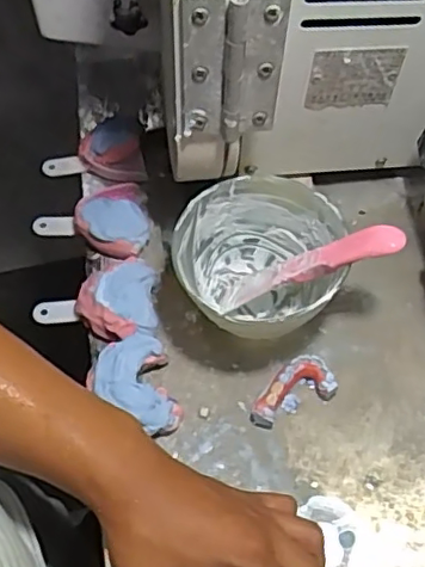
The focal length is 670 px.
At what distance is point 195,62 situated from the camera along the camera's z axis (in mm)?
411

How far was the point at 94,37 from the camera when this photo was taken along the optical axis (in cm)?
55.3

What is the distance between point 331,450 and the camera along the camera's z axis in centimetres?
49.8

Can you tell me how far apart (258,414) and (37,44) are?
1.567m

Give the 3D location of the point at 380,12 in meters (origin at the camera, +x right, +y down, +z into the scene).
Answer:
(0.115, -0.186, 0.445)

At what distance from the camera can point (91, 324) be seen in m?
0.546

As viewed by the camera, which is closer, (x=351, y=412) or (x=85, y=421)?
(x=85, y=421)

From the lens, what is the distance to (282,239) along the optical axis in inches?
21.83

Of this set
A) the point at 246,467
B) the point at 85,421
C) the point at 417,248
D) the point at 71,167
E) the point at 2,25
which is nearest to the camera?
the point at 85,421

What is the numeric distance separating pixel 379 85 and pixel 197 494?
0.326m

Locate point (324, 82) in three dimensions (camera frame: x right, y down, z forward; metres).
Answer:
(0.084, -0.152, 0.495)

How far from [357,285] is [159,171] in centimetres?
21.7

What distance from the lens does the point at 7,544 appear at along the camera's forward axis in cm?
35.5

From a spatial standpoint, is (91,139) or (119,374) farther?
(91,139)

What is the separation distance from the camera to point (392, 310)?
0.554 meters

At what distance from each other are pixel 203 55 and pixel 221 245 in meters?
0.180

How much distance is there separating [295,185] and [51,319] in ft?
0.750

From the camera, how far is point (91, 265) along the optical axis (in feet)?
1.954

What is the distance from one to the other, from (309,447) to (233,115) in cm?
24.9

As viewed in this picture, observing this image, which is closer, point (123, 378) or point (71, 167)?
point (123, 378)

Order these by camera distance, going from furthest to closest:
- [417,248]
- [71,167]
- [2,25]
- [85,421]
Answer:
[2,25], [71,167], [417,248], [85,421]

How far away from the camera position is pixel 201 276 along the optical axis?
53.4 centimetres

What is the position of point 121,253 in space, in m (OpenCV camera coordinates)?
(-0.078, -0.026, 0.581)
